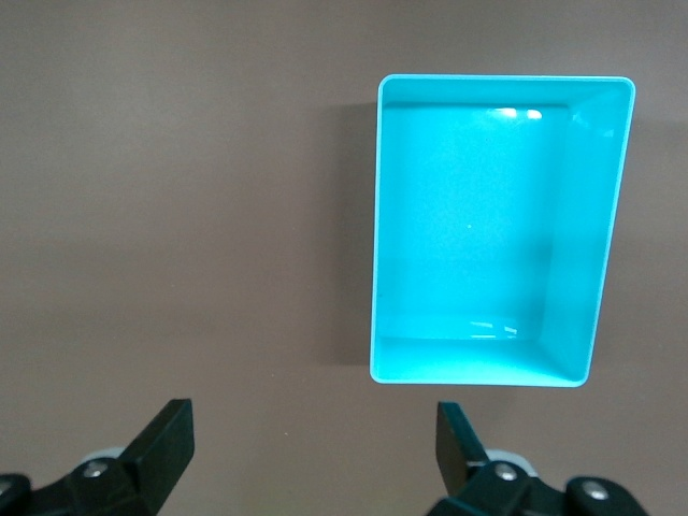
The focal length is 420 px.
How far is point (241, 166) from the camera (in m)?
0.510
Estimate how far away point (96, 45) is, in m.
0.483
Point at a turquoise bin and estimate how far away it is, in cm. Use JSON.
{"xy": [498, 183], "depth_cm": 50.6}
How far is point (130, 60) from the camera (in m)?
0.486
